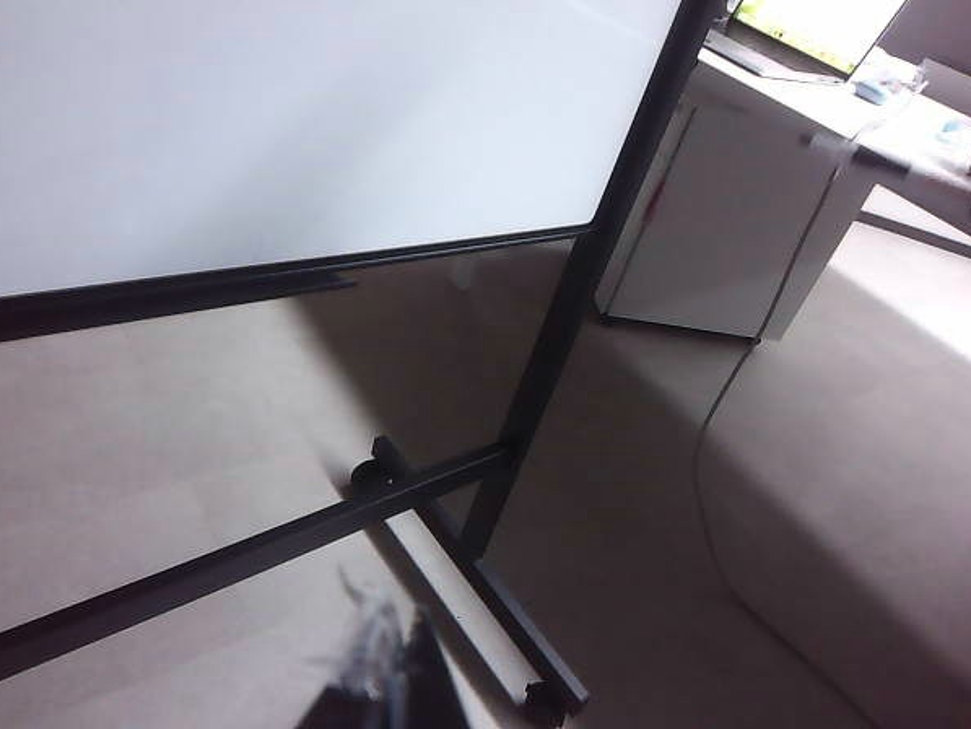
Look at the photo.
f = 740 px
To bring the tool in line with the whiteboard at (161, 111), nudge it left.
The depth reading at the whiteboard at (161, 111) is 440 mm.
